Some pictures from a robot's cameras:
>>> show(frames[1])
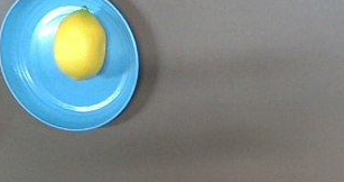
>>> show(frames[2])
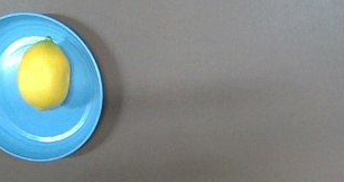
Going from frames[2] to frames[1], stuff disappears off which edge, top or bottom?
top
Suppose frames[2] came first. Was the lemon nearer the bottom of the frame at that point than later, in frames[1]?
yes
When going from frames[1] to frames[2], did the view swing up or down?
up
